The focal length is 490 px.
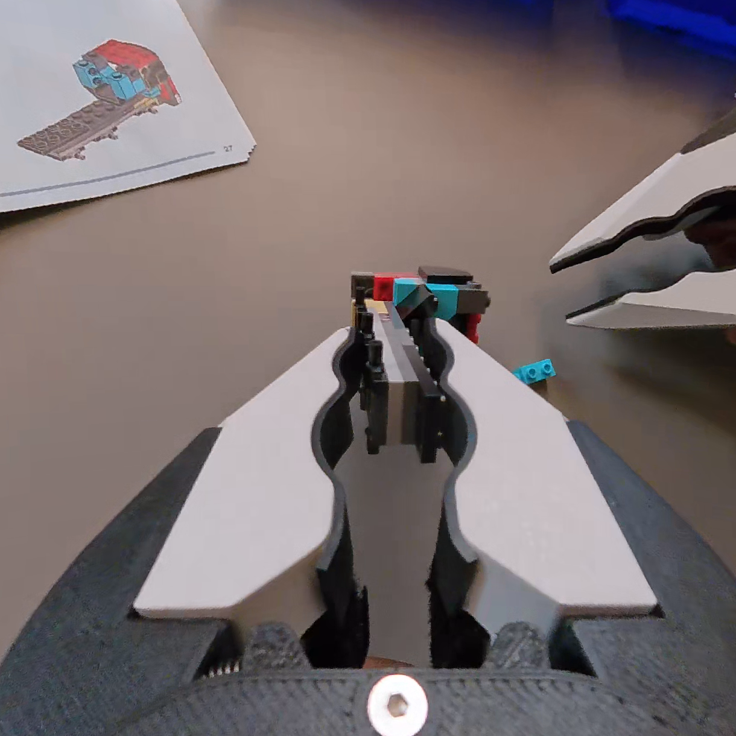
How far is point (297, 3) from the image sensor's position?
0.798 ft

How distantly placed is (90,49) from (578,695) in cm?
26.8

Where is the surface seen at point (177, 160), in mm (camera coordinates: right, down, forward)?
(-77, -84, 206)

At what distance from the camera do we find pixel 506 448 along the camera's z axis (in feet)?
0.284

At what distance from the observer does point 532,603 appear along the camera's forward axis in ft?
0.205

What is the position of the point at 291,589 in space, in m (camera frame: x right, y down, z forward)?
(-0.010, 0.031, 0.067)

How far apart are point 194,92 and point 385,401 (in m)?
0.183

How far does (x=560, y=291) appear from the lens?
23.4 cm

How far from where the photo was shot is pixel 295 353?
0.196 m

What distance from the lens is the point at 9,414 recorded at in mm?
169

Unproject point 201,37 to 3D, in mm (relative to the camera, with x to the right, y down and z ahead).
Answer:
(-73, -147, 225)

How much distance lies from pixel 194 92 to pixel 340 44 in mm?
77

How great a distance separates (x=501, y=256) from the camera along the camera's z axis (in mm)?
231

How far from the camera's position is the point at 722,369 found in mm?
243

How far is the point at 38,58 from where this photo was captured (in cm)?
20.4

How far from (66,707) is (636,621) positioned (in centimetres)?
6.8
